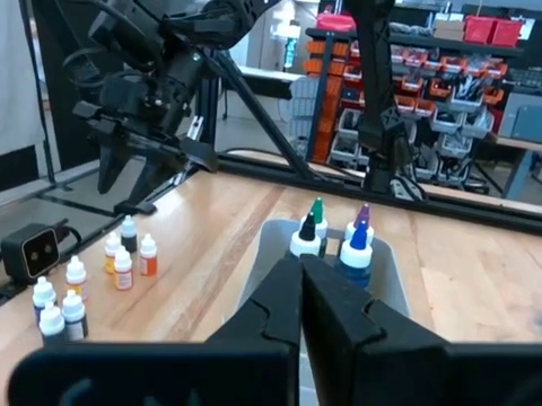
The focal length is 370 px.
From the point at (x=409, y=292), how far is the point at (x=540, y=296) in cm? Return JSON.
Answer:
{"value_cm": 18.5}
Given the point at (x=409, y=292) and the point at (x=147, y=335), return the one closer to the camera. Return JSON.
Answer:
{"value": "point at (x=147, y=335)"}
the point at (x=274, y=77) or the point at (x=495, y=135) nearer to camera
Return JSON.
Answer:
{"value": "point at (x=495, y=135)"}
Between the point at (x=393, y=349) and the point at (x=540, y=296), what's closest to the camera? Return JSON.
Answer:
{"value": "point at (x=393, y=349)"}
